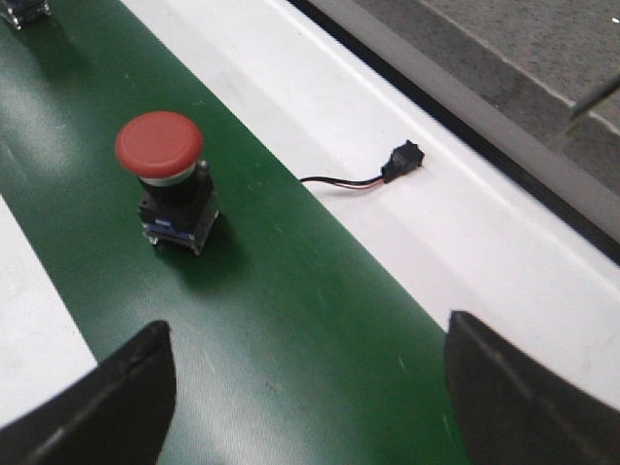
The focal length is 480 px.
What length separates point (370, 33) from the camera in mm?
447

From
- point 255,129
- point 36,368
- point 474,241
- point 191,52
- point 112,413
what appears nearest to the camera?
point 112,413

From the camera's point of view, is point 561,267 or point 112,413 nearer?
point 112,413

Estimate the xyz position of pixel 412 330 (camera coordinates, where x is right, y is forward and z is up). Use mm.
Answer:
(53, 251, -51)

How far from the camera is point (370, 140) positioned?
1.360 ft

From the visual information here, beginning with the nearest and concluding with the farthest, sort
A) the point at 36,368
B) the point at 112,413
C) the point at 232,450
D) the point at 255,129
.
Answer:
the point at 112,413 < the point at 232,450 < the point at 36,368 < the point at 255,129

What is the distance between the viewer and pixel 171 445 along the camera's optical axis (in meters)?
0.216

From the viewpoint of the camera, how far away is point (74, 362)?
0.987 feet

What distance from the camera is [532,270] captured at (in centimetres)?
35.9

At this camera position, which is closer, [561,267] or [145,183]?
[145,183]

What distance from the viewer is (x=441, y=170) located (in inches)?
15.90

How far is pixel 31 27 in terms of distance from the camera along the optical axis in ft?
1.185

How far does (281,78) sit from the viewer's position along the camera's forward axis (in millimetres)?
446

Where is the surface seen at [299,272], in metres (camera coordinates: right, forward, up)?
(-0.006, 0.266, -0.022)

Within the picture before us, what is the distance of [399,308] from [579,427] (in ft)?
0.621

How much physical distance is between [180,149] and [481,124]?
277 millimetres

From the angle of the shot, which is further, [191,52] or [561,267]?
[191,52]

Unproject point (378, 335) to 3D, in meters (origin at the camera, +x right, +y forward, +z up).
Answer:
(0.035, 0.249, -0.053)

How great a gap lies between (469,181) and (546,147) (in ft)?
0.209

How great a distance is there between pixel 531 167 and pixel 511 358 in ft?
1.088

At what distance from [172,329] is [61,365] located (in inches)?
4.14

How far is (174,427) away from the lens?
0.722 ft

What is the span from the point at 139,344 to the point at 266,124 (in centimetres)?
33.3
